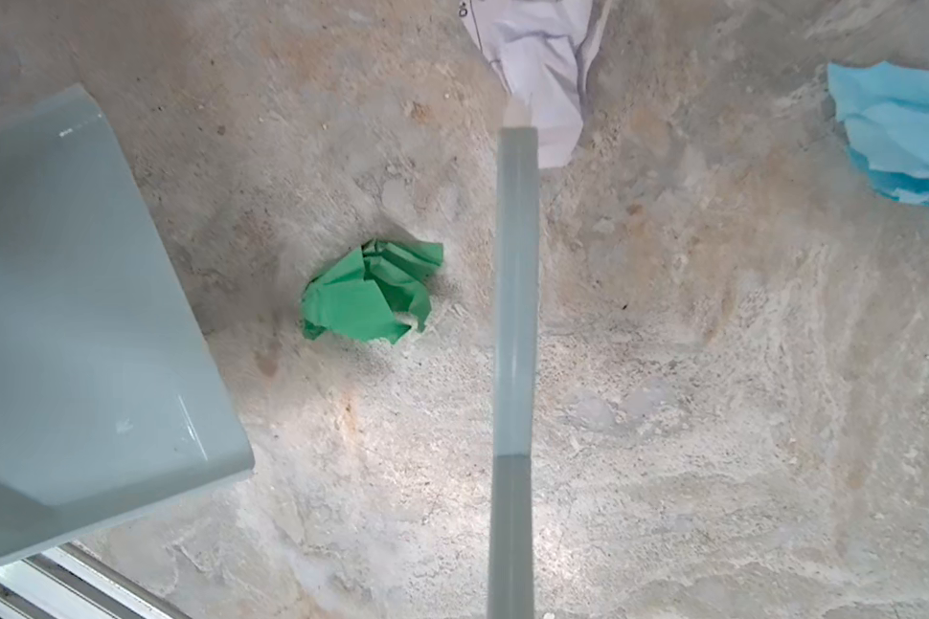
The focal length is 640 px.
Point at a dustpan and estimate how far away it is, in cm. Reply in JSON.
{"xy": [55, 393], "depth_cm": 22.8}
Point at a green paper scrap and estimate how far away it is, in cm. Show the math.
Pixel: (354, 298)
Endpoints: (306, 287), (428, 293)
Size in the image = sqrt((428 - 306)^2 + (293 - 287)^2) = 122 px
Actual size: about 5.0 cm
Distance from the camera = focal length * actual size / size in the image = 640 * 5.0 / 122 = 26.2 cm
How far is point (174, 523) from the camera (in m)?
0.32
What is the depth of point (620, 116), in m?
0.25
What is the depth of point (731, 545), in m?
0.28
